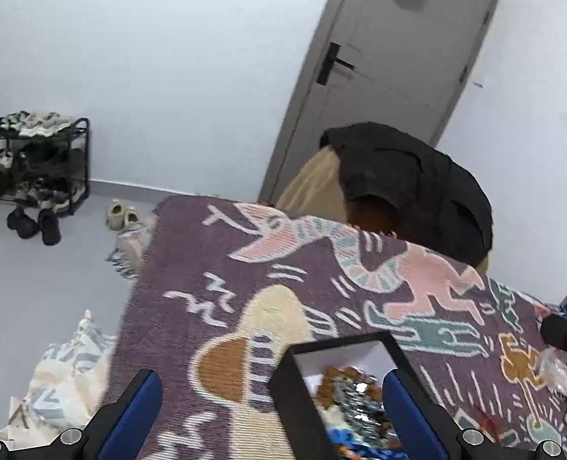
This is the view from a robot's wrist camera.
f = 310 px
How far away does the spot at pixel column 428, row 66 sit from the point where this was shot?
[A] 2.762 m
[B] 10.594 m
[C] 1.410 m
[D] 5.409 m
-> C
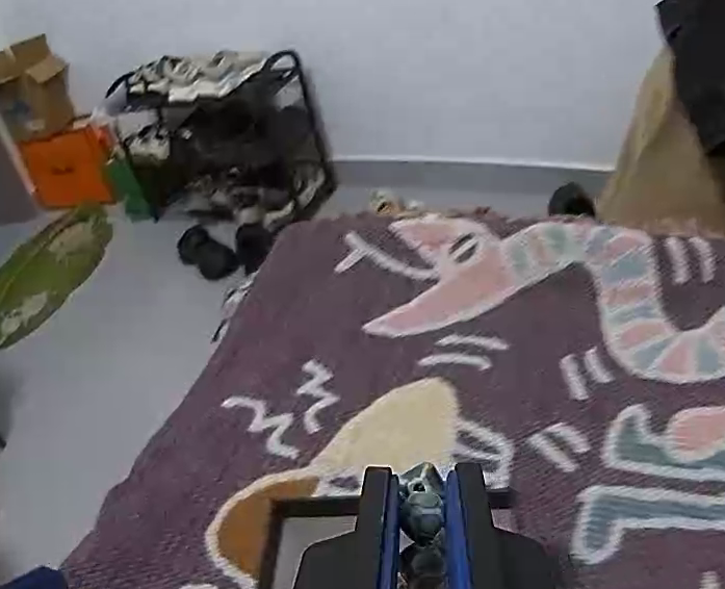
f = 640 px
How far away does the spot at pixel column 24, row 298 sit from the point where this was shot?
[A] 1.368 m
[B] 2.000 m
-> B
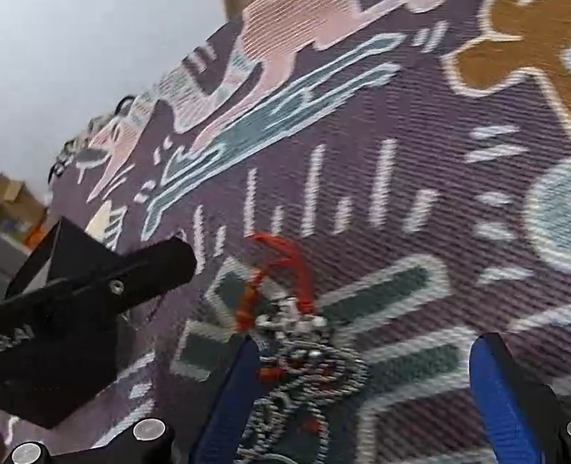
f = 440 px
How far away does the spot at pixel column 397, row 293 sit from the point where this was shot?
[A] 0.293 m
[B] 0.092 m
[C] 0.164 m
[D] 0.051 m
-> C
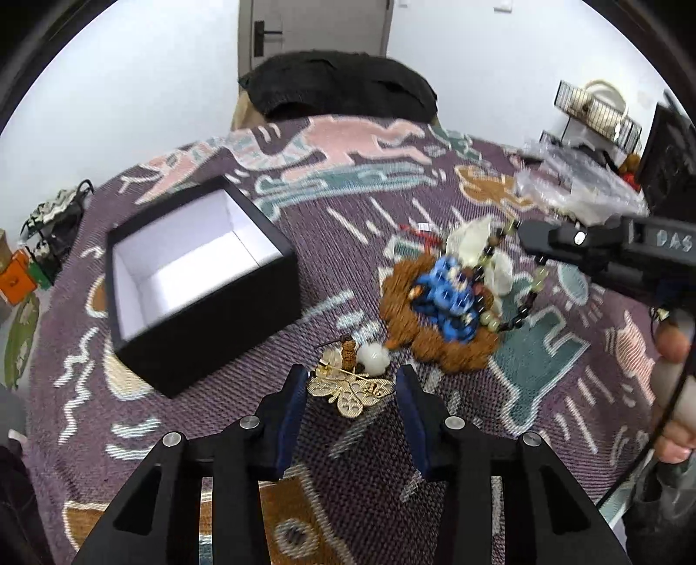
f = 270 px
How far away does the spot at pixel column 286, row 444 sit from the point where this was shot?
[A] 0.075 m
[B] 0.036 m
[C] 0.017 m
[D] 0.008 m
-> A
